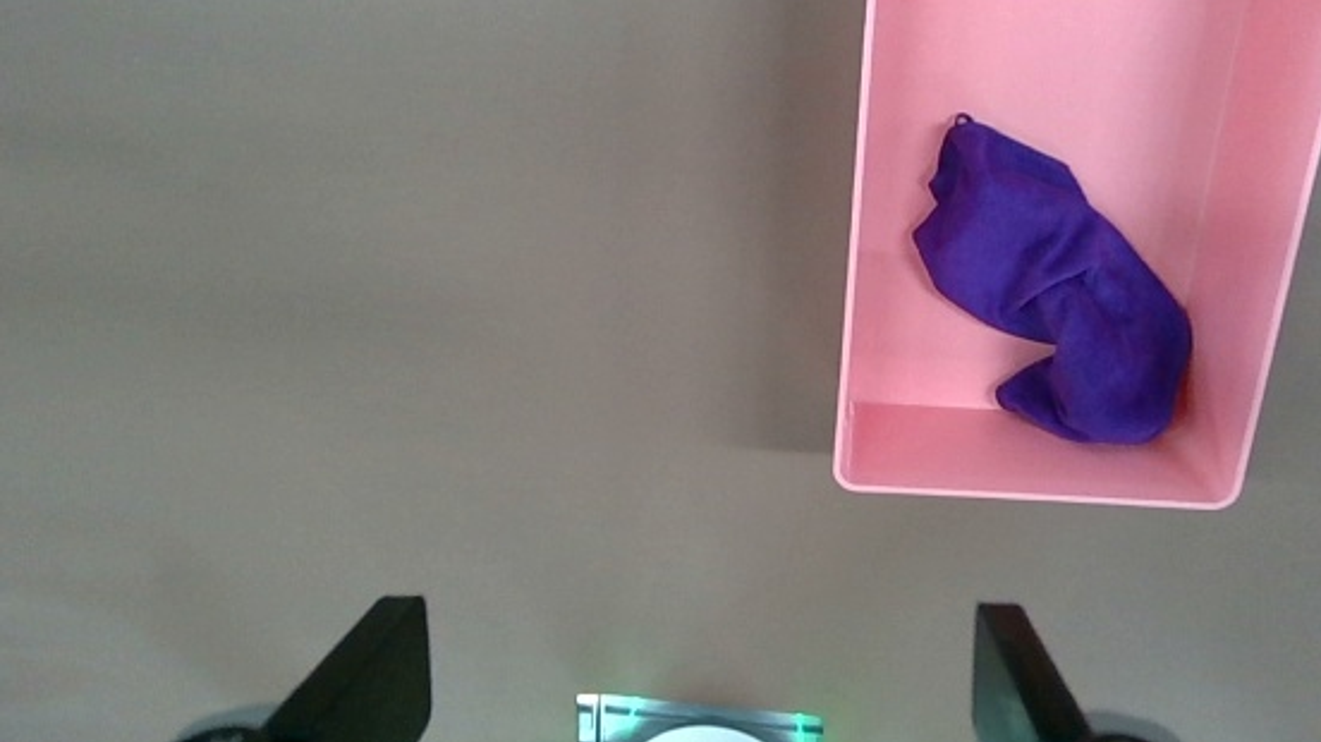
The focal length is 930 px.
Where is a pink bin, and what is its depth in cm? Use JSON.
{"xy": [1166, 58], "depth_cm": 55.9}
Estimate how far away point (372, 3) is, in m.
0.57
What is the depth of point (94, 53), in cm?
58.2
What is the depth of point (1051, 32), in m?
0.56
